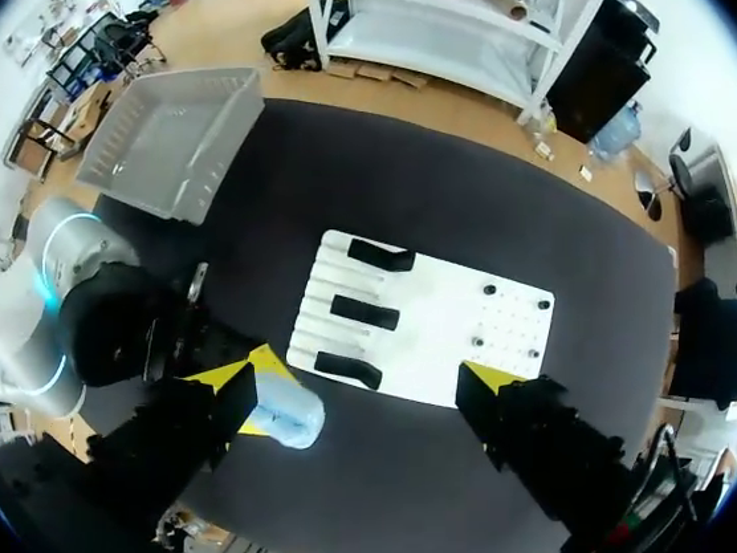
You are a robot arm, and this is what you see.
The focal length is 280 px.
Can you tell if the board located at column 448, row 324 is closer to the camera than the case located at column 289, row 413?
=> nope
Along the viewing direction, how far away is the spot at column 146, row 186?
=> 13.5 in
Estimate the distance between the camera and the spot at column 484, row 218.
=> 12.7 in
Give the depth of the spot at column 362, row 242 relative to the camera.
=> 11.4 in
quick q: the spot at column 481, row 141 farther from cam than the spot at column 489, row 240?
=> yep
So is the spot at column 496, row 271 further from the camera than 6.6 in, would you say?
=> yep
Along the viewing direction, how far away is the spot at column 599, row 340?
=> 11.6 in
